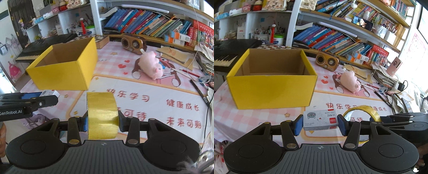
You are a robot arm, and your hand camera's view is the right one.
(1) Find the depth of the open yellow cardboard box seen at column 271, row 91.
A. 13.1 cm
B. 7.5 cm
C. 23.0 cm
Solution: C. 23.0 cm
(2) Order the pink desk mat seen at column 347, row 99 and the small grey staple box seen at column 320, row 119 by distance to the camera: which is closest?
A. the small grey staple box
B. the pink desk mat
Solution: A. the small grey staple box
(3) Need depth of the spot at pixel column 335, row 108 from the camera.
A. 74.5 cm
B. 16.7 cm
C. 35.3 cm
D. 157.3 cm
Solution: C. 35.3 cm
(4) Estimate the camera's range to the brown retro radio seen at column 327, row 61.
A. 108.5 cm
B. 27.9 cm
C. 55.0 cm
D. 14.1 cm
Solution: C. 55.0 cm
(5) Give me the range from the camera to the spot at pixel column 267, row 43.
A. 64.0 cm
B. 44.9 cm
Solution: A. 64.0 cm
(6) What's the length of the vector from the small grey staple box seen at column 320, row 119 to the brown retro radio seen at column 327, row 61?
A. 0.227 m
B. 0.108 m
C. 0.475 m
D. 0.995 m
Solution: C. 0.475 m
